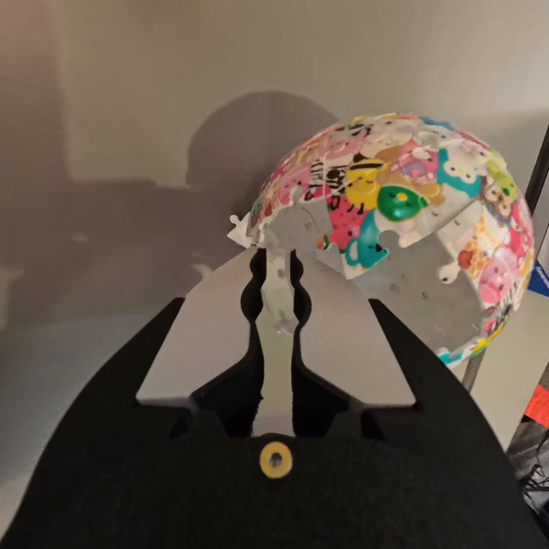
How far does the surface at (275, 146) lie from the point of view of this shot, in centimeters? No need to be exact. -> Close to 18cm.
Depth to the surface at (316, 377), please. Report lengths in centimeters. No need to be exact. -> It's roughly 7cm from the lens.
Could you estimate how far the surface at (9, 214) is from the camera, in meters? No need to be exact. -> 0.15m, roughly.
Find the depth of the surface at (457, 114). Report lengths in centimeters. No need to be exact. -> Its depth is about 21cm.
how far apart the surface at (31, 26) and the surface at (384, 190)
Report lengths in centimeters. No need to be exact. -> ~18cm
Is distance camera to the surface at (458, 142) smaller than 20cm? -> Yes.
